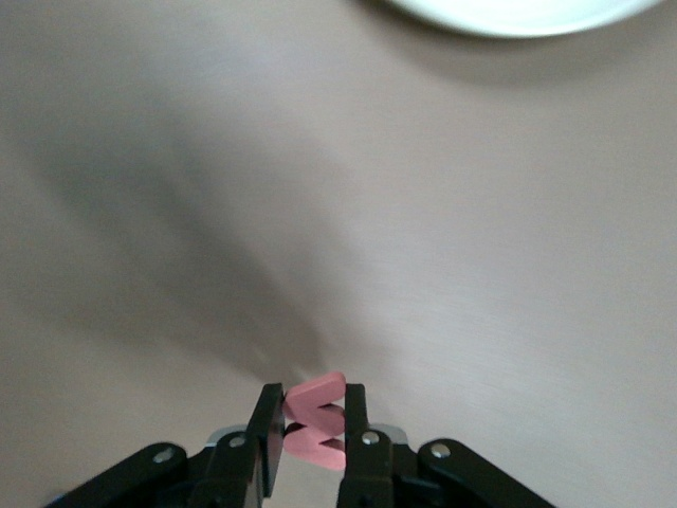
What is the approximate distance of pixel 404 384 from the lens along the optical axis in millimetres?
196

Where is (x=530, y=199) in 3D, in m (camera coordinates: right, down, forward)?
(0.091, -0.027, 0.195)

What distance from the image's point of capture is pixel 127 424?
192 millimetres

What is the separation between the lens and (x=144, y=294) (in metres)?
0.190

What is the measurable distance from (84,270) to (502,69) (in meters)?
0.217

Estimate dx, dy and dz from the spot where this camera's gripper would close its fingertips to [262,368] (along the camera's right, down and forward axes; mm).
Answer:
(-26, -6, 29)

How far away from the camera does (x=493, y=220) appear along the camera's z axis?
7.65 inches

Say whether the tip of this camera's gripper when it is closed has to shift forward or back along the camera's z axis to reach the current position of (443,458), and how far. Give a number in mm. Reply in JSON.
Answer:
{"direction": "back", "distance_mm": 59}

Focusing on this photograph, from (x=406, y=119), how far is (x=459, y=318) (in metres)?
0.097

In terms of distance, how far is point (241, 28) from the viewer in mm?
186

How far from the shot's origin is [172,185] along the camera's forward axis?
0.617ft

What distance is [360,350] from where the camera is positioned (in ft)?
0.637

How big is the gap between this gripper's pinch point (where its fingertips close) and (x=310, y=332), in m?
0.038

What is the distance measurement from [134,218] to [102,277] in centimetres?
3.2

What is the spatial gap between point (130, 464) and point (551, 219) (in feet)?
0.635

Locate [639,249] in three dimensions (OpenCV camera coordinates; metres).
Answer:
(0.145, -0.003, 0.197)

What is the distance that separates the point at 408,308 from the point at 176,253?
11.2 cm

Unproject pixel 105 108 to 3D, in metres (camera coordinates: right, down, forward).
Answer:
(-0.108, -0.067, 0.186)

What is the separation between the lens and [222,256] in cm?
19.0

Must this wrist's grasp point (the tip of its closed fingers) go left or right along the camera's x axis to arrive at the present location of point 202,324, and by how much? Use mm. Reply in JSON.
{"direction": "left", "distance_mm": 54}

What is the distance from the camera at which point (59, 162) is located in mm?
186

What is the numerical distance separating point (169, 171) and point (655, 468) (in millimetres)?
276
